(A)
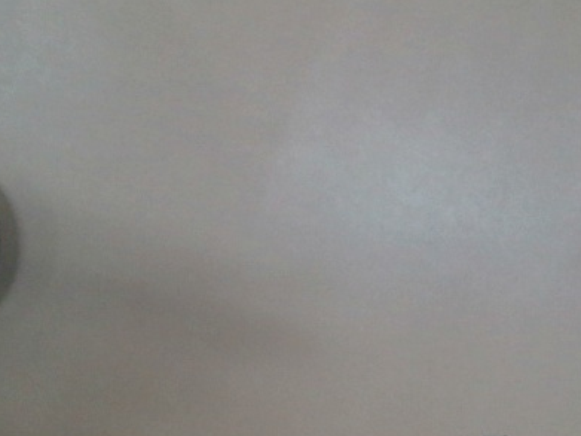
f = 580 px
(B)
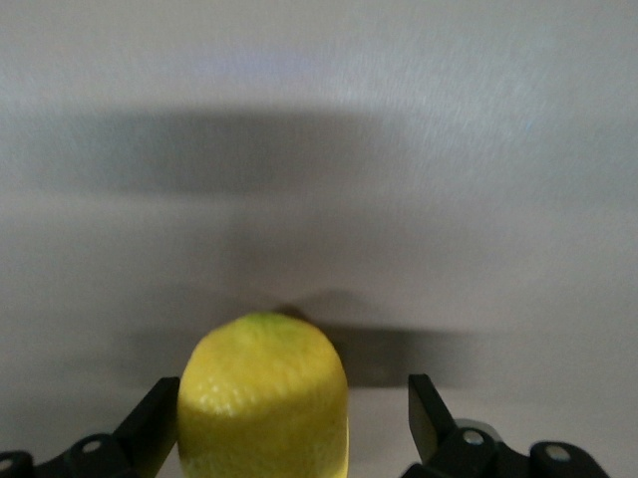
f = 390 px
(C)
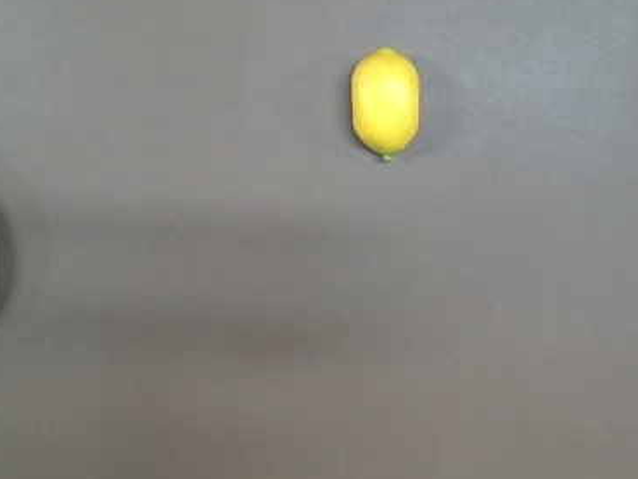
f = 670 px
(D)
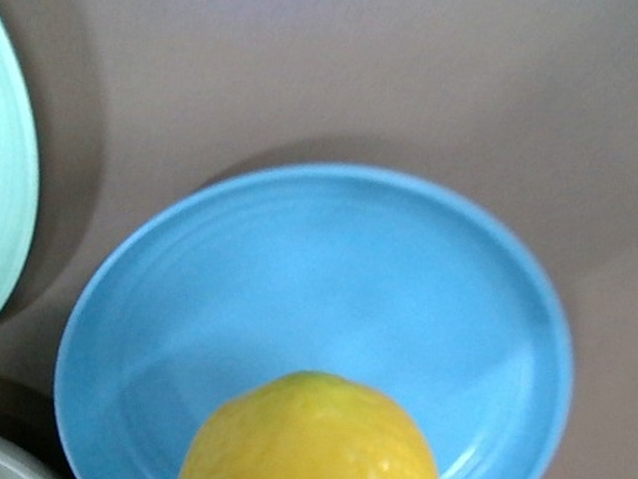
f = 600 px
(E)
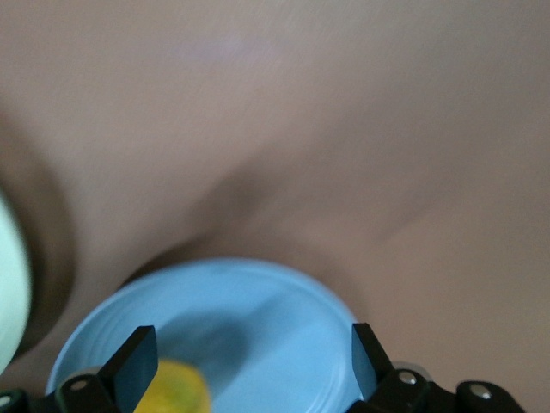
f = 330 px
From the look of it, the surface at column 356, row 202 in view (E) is 21.6 cm from the camera.
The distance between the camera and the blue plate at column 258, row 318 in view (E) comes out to 21.7 cm.
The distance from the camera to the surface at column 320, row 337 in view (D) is 23.5 cm.
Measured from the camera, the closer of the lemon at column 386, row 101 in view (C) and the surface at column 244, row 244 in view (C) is the lemon at column 386, row 101 in view (C).
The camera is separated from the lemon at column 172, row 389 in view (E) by 20.8 cm.
